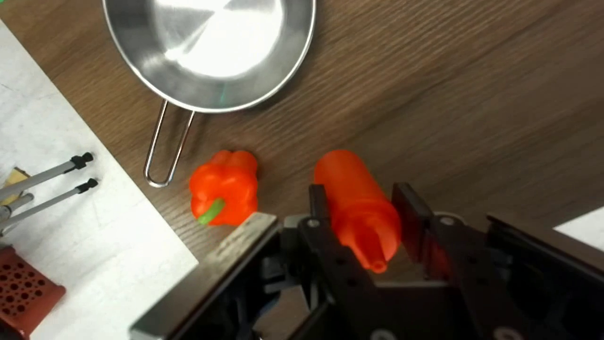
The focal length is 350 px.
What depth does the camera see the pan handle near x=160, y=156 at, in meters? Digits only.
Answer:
0.286
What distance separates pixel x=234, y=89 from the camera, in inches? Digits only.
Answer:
10.0
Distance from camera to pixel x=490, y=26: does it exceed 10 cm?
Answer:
yes
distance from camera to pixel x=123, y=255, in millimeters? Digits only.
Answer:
1161
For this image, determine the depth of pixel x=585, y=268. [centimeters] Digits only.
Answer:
9.8
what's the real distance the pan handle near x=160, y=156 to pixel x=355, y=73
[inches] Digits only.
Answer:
6.7
